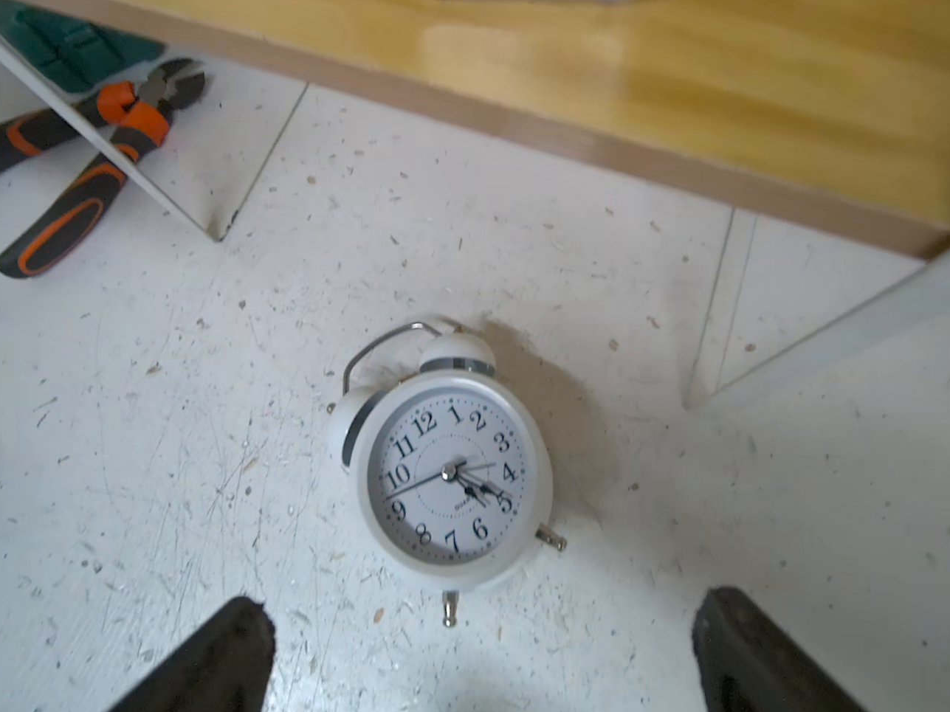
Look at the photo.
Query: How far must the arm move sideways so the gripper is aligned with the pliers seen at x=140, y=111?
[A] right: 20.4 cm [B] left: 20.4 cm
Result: B
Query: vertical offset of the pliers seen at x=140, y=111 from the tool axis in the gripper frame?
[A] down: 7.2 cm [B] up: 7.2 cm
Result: B
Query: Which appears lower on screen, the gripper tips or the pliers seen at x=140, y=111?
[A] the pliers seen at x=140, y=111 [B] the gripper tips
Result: B
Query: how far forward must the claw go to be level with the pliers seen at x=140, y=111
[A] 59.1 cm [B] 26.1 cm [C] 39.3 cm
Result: B
